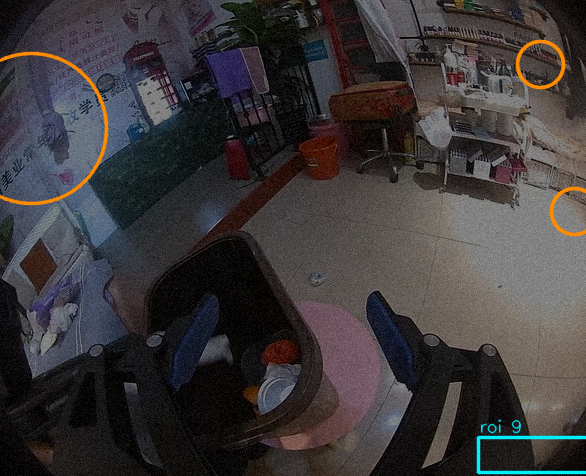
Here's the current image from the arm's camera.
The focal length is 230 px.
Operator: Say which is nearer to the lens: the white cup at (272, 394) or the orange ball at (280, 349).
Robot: The white cup.
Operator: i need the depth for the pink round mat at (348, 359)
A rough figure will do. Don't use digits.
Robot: Forty centimetres.
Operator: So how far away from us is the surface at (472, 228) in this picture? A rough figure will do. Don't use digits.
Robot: Eighty-seven centimetres.
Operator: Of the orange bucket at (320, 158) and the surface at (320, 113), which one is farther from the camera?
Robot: The surface at (320, 113).
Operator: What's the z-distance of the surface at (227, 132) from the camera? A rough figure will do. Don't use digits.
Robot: Two hundred fifty-four centimetres.
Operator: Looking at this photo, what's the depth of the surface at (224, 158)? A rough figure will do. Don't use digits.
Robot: Two hundred thirty-five centimetres.
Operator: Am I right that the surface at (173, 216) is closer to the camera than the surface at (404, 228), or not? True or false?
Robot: False.
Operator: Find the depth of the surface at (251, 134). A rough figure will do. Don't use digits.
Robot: One hundred forty-four centimetres.
